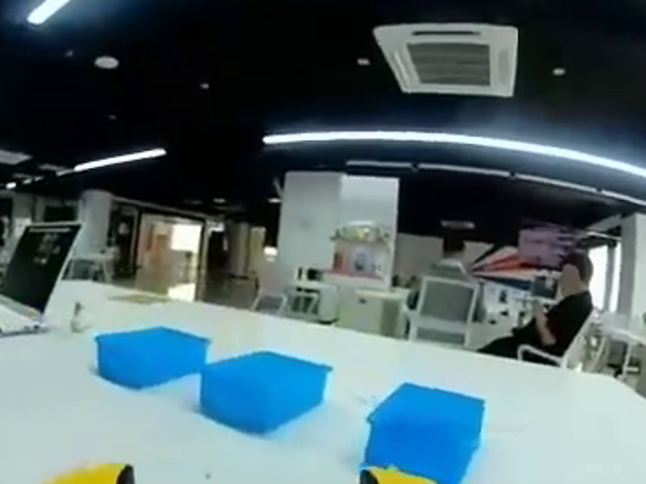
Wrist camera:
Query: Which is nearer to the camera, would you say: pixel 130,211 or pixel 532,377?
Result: pixel 532,377
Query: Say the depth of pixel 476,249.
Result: 15.3 feet
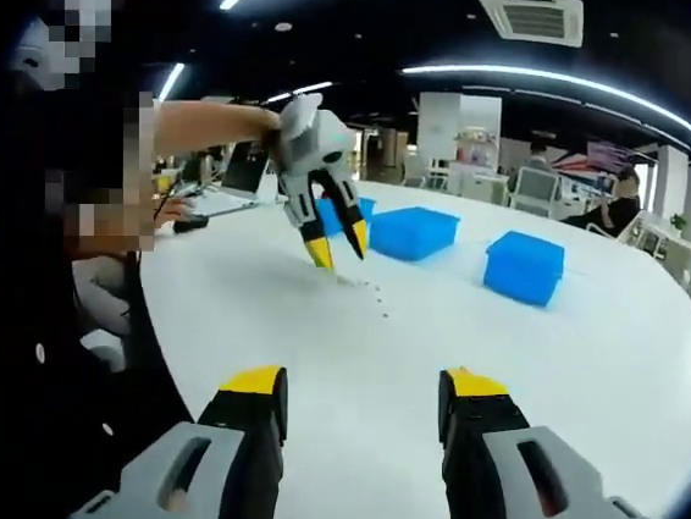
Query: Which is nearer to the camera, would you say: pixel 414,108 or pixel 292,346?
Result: pixel 292,346
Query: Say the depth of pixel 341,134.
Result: 0.8 feet
